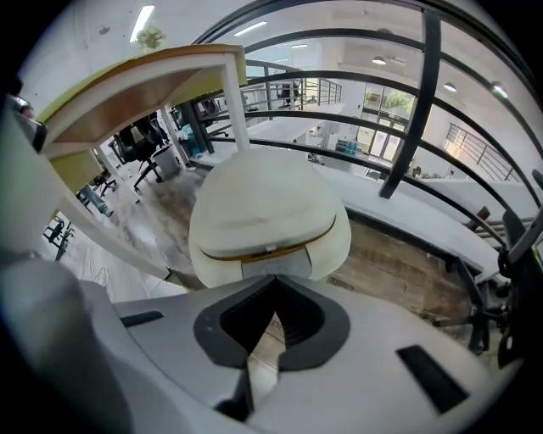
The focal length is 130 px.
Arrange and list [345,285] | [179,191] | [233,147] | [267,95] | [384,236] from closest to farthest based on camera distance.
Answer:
[345,285], [384,236], [179,191], [233,147], [267,95]

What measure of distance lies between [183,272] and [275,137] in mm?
1857

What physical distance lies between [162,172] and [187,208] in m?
0.945

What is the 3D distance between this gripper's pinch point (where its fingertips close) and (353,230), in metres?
0.597

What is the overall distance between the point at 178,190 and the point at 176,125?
40.16 inches

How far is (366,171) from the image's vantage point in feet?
14.036

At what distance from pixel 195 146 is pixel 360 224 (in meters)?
1.573

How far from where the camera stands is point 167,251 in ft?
1.896

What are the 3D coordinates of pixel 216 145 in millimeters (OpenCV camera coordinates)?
(-630, -718, 1199)

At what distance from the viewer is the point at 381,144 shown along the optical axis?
15.221ft

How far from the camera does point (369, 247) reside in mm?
501

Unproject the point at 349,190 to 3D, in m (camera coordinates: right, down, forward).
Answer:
(0.390, -0.118, 0.613)

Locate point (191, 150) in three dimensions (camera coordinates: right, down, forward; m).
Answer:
(-0.895, -0.660, 1.130)

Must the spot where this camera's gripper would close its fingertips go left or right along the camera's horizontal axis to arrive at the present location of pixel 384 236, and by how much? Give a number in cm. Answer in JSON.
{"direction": "right", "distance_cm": 54.9}

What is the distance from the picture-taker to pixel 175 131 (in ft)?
3.619

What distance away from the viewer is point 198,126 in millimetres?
906

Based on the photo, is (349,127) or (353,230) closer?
(353,230)

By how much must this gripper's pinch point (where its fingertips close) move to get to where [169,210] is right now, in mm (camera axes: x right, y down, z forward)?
(-792, -68, 688)

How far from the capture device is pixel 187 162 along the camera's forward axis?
1.285 meters

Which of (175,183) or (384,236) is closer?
(384,236)

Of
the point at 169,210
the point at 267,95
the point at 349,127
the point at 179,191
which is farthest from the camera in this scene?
the point at 349,127

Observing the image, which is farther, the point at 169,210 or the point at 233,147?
the point at 233,147

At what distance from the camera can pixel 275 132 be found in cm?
170.2

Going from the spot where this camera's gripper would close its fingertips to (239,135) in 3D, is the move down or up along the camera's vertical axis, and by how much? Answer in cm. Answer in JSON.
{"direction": "up", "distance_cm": 42.5}

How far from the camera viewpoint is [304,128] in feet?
8.344

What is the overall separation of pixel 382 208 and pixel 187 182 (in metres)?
1.432

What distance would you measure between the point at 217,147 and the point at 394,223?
154.8 cm
